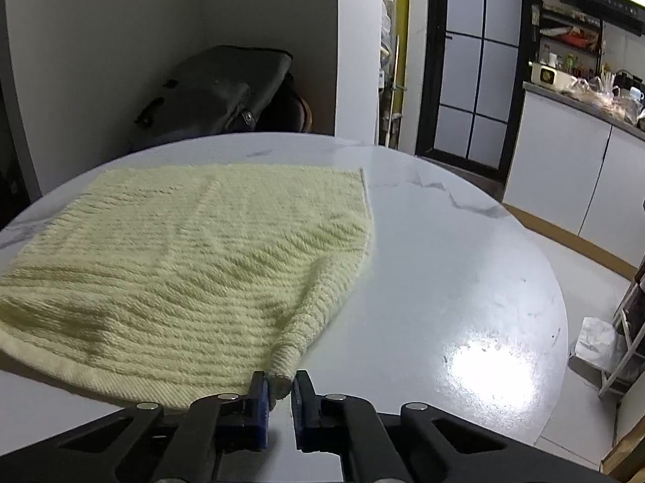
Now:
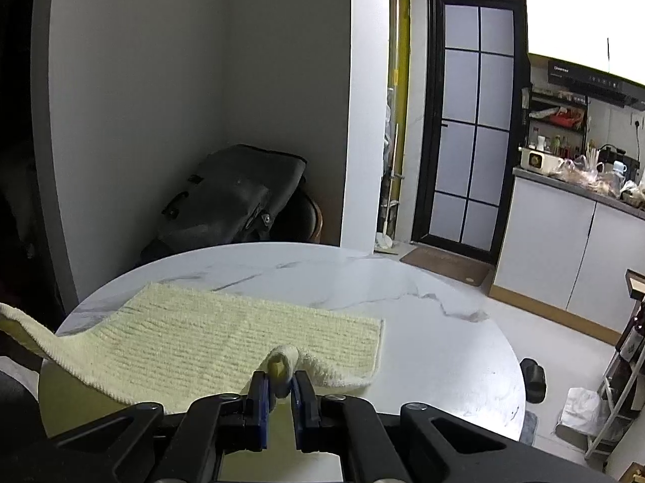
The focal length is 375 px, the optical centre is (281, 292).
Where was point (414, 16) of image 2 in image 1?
out of view
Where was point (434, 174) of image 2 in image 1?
[439, 87]
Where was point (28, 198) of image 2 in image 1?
[7, 133]
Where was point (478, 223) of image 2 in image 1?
[486, 139]
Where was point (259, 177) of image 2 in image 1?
[241, 76]
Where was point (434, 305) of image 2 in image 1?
[441, 195]
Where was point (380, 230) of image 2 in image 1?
[381, 144]
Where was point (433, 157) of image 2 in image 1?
[437, 70]
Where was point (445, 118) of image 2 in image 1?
[449, 30]
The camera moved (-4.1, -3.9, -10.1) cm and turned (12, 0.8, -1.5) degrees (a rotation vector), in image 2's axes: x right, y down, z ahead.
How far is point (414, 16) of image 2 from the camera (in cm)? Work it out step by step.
In image 1: out of view, so can't triangulate
Depth ≈ 196.4 cm
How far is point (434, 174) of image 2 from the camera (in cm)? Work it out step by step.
In image 1: (439, 87)
Lens distortion: too large to triangulate
Depth ≈ 242.0 cm
